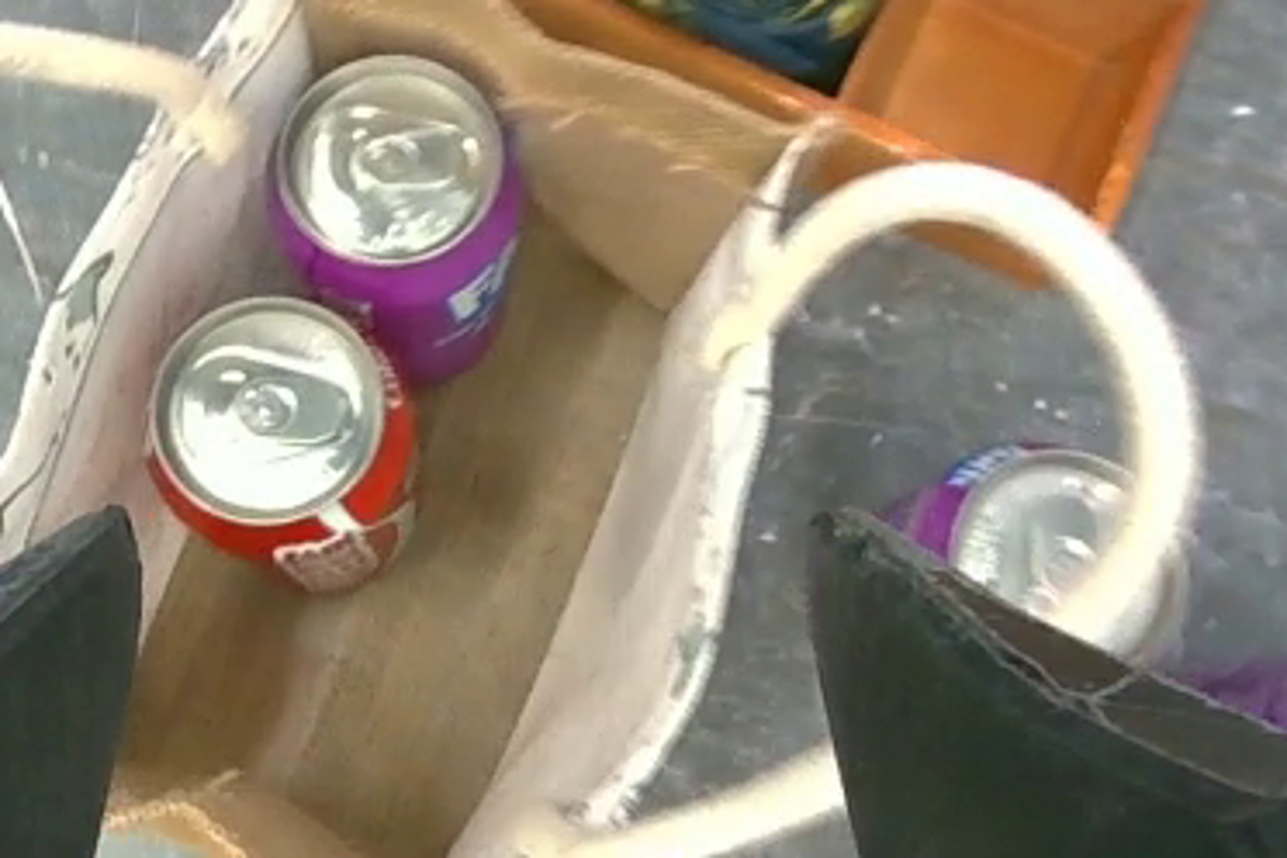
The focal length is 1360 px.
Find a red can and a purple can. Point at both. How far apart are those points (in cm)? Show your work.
Red can: at (275, 427), depth ≈ 31.1 cm
Purple can: at (392, 171), depth ≈ 32.5 cm
Offset across the image ≈ 6.7 cm
Depth offset = 32.5 − 31.1 = 1.4 cm
Straight-line distance = √(offset across the image² + depth offset²) = √(6.7² + 1.4²) = 6.8 cm
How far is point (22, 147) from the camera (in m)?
0.447
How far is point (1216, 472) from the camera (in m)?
0.429
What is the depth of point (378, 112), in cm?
32.8
